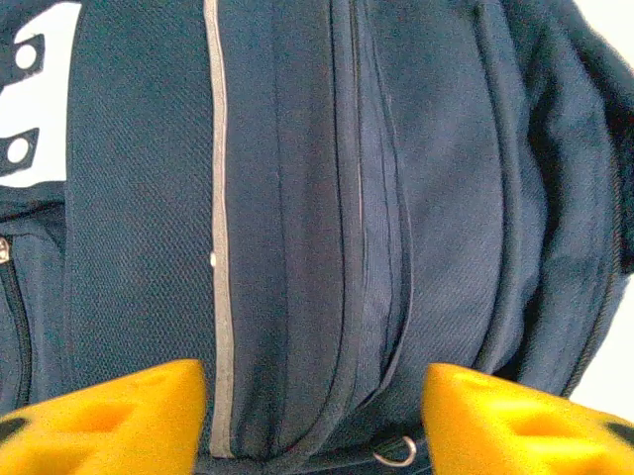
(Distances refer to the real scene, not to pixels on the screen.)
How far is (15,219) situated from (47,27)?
4.46 inches

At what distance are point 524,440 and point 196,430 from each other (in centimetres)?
6.9

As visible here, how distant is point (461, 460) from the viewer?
0.240 ft

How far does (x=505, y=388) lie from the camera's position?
0.253ft

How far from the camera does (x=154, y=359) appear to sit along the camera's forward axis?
0.483 ft

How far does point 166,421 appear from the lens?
7.3 centimetres

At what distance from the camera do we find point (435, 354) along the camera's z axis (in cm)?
12.5

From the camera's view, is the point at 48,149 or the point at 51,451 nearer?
the point at 51,451

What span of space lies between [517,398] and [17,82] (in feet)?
0.925

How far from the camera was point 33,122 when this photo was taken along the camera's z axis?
211mm

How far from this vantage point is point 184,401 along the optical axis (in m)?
0.082

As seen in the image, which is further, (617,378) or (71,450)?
(617,378)

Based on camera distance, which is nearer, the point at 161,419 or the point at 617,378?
the point at 161,419

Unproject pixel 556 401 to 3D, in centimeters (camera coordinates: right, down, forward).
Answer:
(4.6, 3.0, 7.2)

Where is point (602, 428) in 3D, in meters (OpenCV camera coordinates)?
(0.048, 0.031, 0.063)

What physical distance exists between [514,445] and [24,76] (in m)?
0.281

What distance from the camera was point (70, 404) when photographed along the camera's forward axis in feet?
0.230
